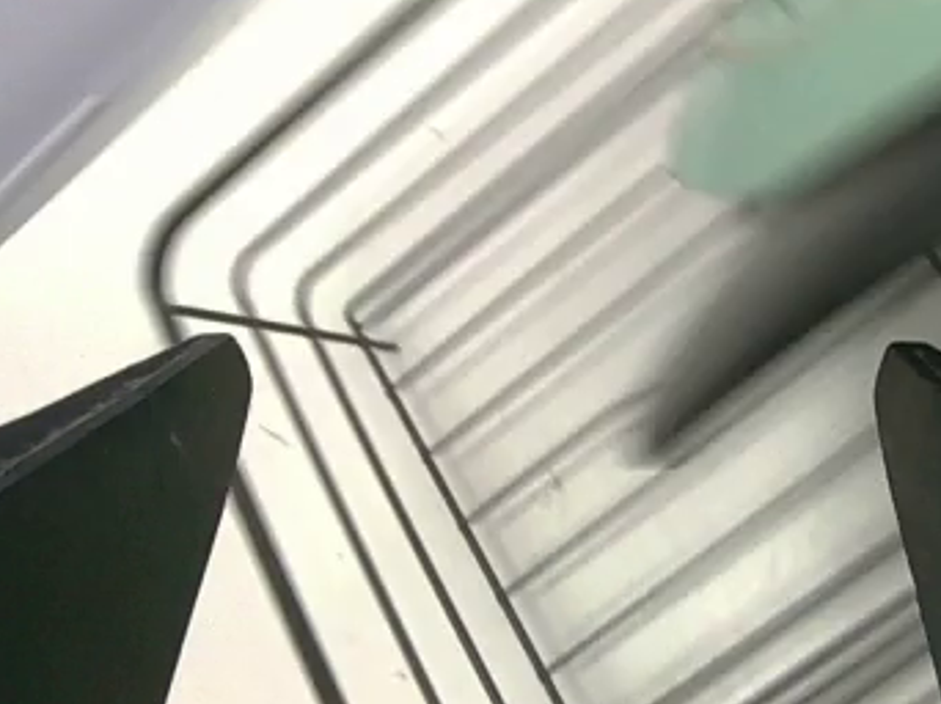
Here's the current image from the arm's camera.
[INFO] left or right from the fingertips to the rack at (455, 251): left
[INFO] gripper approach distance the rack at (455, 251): 0.204m
